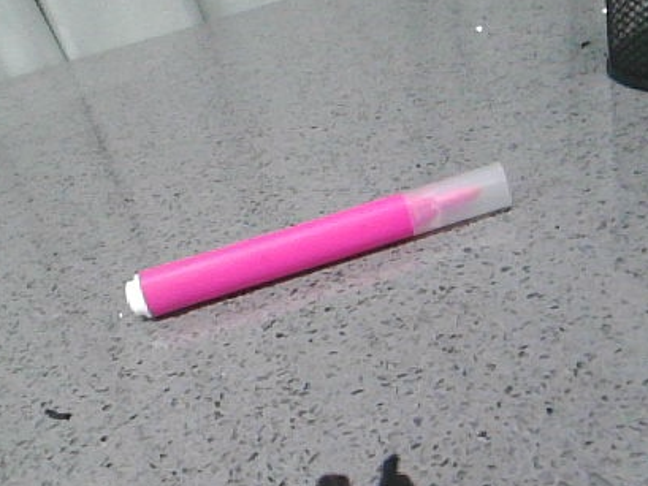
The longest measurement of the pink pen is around 5.2 in.
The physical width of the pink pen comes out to 0.6 in.
